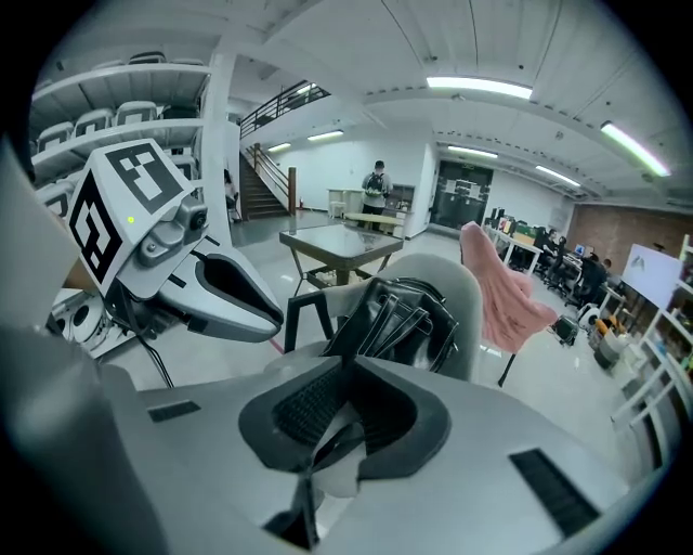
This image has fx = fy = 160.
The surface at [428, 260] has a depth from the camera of 44.2 centimetres.
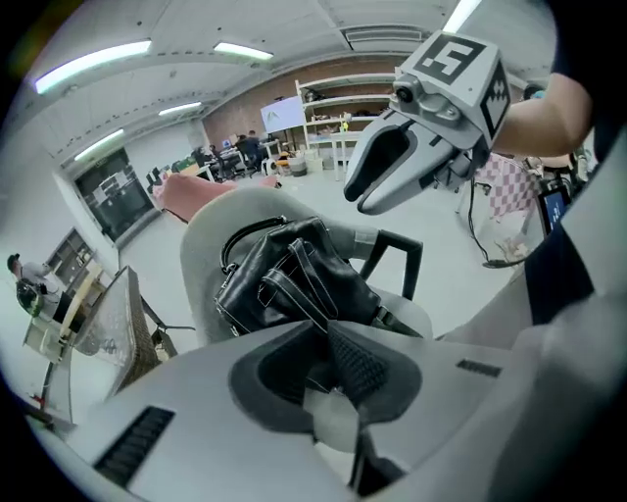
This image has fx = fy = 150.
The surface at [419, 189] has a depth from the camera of 10.5 centimetres.
